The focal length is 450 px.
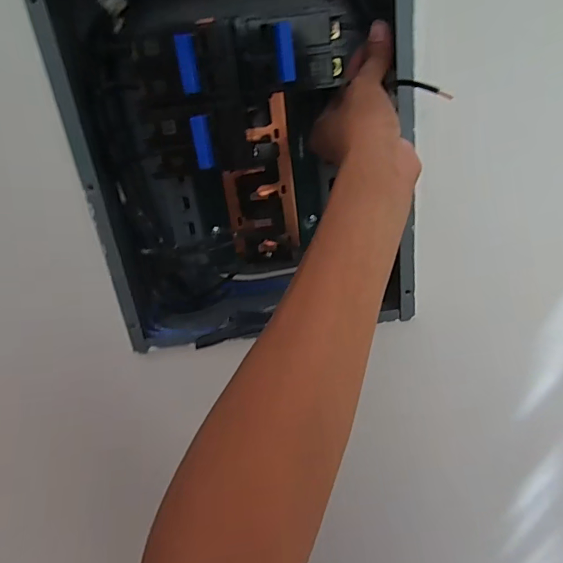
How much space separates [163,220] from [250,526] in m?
0.281

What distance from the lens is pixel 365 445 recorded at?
4.460ft

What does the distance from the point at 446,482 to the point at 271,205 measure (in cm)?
121.1

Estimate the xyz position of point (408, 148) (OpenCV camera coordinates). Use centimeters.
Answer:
(8.5, -8.9, 29.1)

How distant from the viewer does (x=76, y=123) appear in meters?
0.318

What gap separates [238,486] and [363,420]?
1.228 meters

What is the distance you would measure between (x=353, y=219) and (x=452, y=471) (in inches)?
50.25

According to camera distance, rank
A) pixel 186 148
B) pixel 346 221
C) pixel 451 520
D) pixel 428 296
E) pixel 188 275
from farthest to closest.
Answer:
1. pixel 451 520
2. pixel 428 296
3. pixel 188 275
4. pixel 186 148
5. pixel 346 221

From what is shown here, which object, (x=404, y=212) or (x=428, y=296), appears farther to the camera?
(x=428, y=296)

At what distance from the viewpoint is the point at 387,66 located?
0.318m

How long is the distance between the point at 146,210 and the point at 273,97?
14.8 cm

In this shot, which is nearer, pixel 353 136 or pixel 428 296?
pixel 353 136

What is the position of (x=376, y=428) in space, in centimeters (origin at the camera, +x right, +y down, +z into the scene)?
(28.3, 43.3, 136.0)

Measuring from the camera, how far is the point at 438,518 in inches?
51.79

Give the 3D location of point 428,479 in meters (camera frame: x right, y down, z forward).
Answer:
(0.429, 0.576, 1.341)

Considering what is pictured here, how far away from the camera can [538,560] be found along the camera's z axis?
62.4cm

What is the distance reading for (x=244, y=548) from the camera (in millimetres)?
200

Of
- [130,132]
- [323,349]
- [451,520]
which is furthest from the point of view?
[451,520]

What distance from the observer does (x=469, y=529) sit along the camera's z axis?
129.1 centimetres

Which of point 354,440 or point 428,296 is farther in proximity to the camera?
point 354,440

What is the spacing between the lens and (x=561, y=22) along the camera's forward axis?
783 millimetres

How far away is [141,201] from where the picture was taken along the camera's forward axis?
1.289 ft

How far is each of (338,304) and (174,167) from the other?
16.7 centimetres
